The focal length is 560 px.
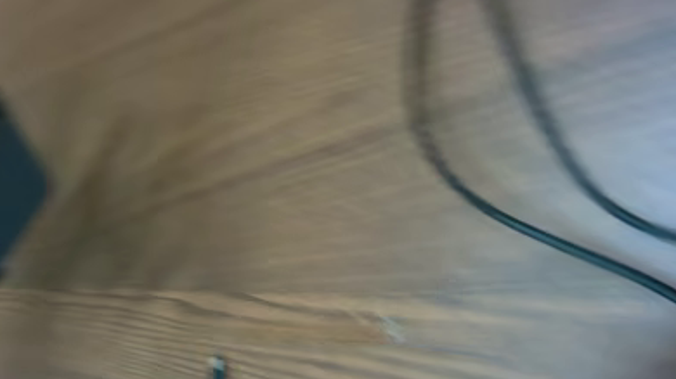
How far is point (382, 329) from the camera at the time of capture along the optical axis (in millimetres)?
313

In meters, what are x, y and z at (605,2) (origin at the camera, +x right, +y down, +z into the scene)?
(0.120, -0.085, 0.274)

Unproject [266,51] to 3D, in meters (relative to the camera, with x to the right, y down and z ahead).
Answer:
(-0.049, -0.093, 0.379)

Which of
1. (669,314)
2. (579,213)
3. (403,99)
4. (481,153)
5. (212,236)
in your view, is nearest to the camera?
(669,314)

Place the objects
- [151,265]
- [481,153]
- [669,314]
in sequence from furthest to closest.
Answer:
[151,265]
[481,153]
[669,314]

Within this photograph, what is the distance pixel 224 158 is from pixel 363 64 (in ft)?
0.388

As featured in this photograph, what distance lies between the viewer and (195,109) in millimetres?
409

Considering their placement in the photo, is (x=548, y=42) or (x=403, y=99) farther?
(x=403, y=99)

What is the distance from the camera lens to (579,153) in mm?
272

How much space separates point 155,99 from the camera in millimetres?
435

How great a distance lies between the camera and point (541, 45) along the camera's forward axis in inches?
11.27

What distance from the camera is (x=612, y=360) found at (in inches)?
10.07

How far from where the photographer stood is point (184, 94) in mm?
418

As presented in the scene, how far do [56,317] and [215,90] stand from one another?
0.873ft

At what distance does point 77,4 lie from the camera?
1.678 feet

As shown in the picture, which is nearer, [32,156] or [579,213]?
[579,213]

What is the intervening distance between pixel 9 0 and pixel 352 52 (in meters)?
0.465

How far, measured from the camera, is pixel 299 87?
361 mm

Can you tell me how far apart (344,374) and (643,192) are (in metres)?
0.176

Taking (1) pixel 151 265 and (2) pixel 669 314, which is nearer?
(2) pixel 669 314

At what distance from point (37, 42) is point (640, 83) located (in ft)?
1.746

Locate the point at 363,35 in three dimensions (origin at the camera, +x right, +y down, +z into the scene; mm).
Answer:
(14, -91, 340)
